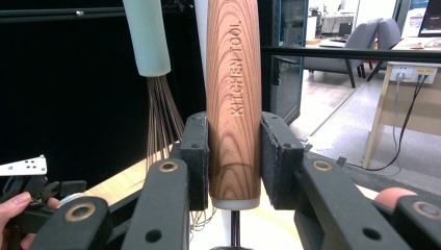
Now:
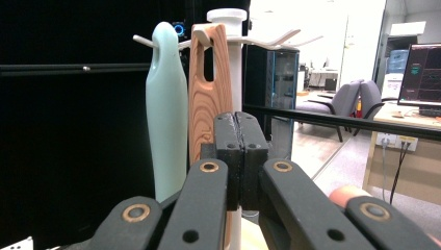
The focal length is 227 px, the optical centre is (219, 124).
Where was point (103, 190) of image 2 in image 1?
[116, 139]
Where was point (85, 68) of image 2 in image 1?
[79, 13]
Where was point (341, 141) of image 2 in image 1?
[354, 87]
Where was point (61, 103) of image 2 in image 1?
[61, 53]
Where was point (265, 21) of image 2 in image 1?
out of view
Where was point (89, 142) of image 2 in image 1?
[96, 93]
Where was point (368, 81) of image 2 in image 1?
[388, 19]
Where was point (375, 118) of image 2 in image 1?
[393, 49]
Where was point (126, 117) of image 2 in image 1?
[128, 66]
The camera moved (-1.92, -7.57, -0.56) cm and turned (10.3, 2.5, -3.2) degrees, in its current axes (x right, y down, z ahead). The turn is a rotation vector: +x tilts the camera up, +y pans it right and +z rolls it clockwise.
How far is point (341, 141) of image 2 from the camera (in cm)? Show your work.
Match in image 1: (354, 87)
Lens distortion: small
Without the rotation = (354, 87) rotated by (-10.3, -2.5, 3.2) degrees = (340, 136)
Shift in y = 136 - 141 = -5 px, too small to triangulate
Estimated depth ≈ 307.4 cm
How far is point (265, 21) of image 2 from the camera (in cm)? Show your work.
Match in image 1: out of view, so can't triangulate
Estimated depth ≈ 488.1 cm
